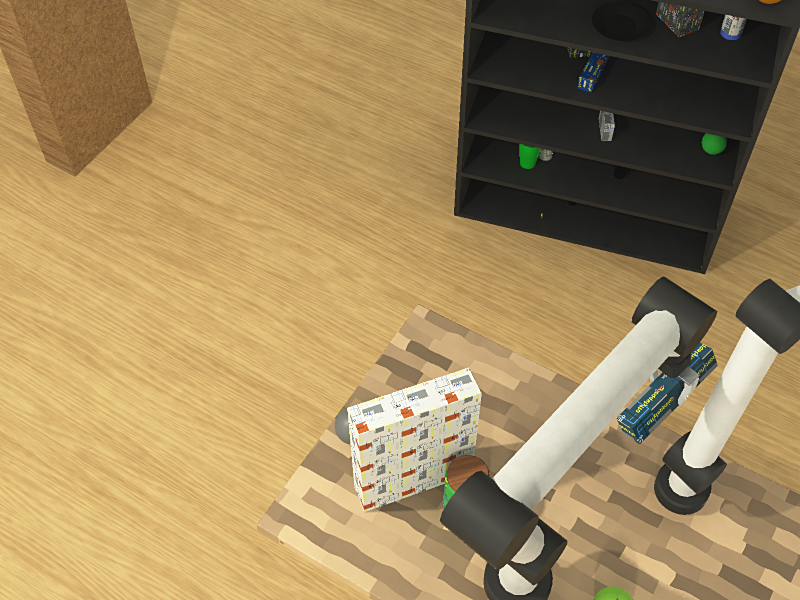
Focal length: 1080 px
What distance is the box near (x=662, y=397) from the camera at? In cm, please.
181
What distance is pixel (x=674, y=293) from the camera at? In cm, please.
158
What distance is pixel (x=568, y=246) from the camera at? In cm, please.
331
